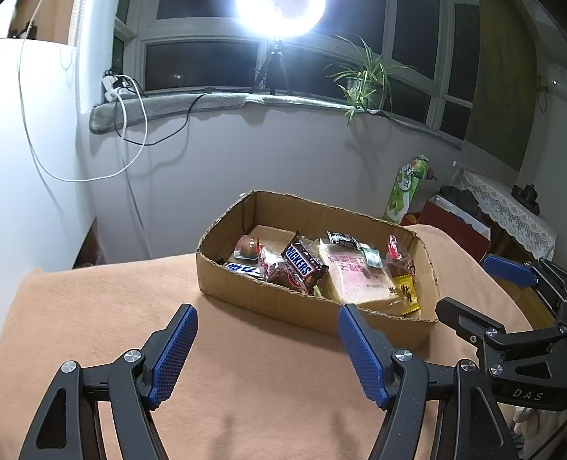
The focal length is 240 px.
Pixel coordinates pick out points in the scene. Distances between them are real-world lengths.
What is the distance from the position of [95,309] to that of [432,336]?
410 mm

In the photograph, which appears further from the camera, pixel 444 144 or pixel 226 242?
pixel 444 144

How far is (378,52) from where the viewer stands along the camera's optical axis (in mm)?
1278

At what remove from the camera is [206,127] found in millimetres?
576

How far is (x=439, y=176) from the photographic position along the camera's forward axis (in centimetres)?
101.1

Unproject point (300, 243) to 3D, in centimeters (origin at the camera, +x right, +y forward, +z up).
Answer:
(2.1, 28.9, -1.6)

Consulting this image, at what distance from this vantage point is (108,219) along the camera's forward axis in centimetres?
59.2

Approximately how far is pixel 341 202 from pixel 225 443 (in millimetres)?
846

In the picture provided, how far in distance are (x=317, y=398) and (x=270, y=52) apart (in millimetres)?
820

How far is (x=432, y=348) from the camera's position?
0.223 metres

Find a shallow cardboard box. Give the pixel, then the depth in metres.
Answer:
(304,308), 0.209 metres

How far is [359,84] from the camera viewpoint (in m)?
0.600

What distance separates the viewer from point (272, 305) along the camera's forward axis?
8.76 inches

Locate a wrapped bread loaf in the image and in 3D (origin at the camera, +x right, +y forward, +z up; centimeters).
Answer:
(358, 279), at (8.1, 24.5, -5.2)

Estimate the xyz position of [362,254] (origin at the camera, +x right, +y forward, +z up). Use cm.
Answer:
(9.9, 28.9, -2.9)

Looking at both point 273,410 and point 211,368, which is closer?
point 273,410

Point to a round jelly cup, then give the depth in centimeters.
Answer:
(247, 248), 30.2 centimeters

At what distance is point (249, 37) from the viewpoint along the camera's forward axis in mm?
1021

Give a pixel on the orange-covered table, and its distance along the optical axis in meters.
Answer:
(116, 304), 0.216 meters

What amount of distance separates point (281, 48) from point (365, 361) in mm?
788

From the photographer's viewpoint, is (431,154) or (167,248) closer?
(167,248)
